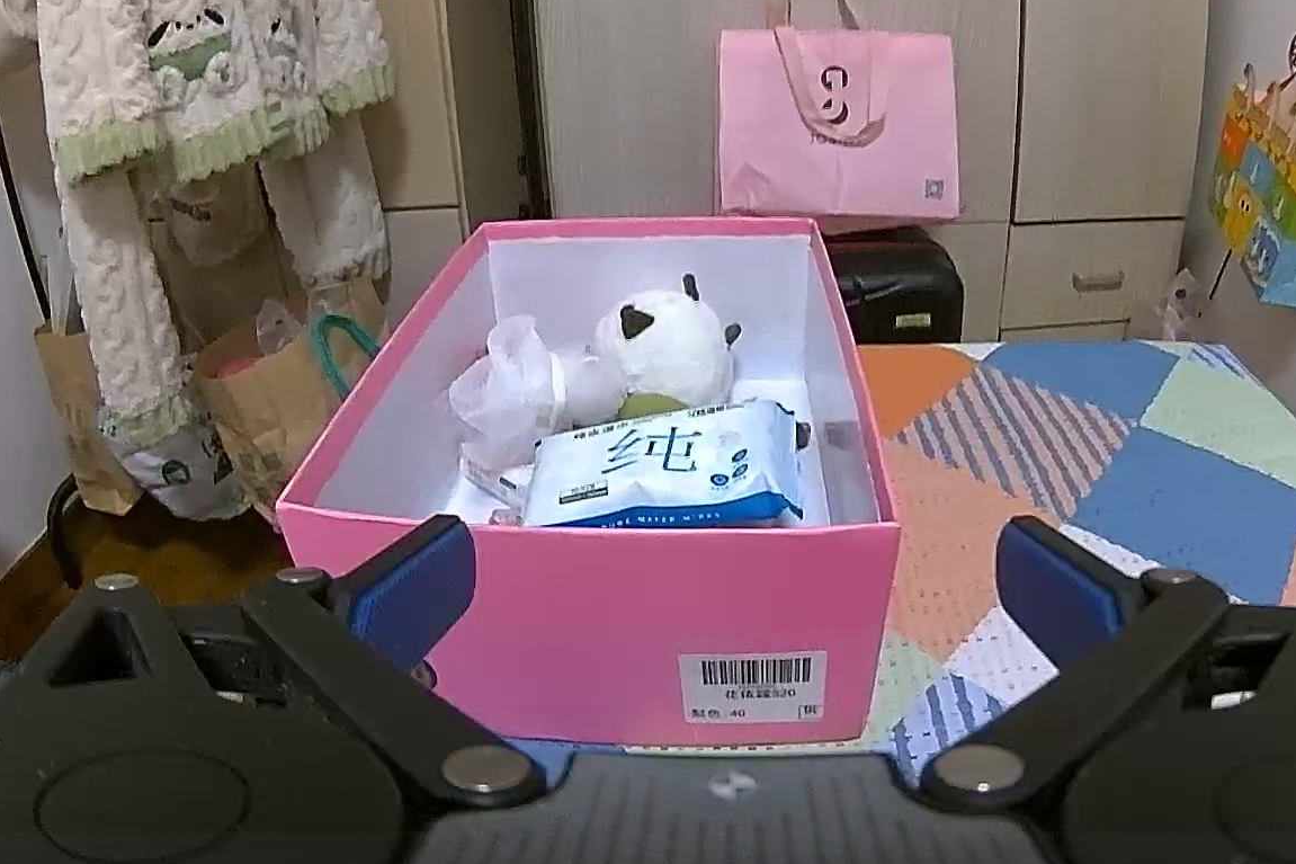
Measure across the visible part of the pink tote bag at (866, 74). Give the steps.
True size ≈ 30.8 cm
Edges: (720, 74), (953, 74)
Size in pixels = 953 - 720 = 233 px
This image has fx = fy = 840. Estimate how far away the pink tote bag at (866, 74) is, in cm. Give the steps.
Distance = focal length * true size / size in pixels = 840 * 30.8 / 233 = 111.0 cm
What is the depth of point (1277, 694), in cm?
6.1
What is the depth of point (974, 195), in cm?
123.4
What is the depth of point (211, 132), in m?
0.815
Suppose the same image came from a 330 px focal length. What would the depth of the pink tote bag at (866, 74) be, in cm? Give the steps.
Distance = focal length * true size / size in pixels = 330 * 30.8 / 233 = 43.6 cm
